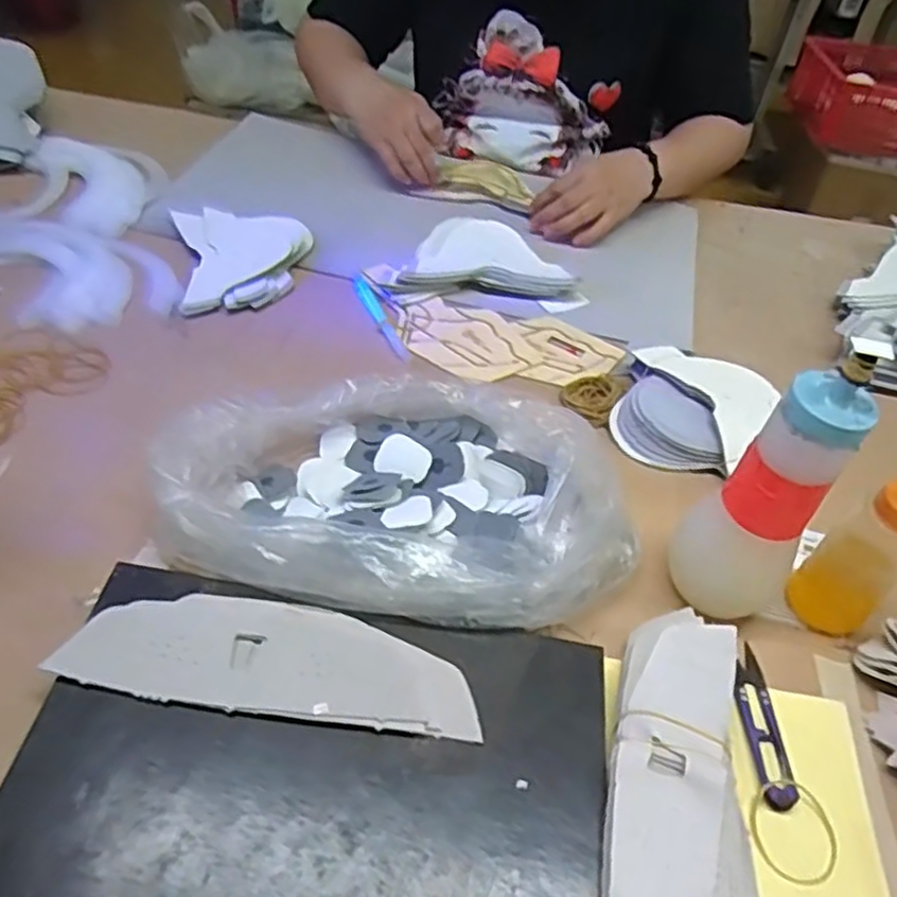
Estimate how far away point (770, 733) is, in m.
0.439
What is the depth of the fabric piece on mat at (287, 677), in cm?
41.5
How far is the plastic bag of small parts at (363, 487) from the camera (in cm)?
50.0
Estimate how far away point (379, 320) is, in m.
0.684
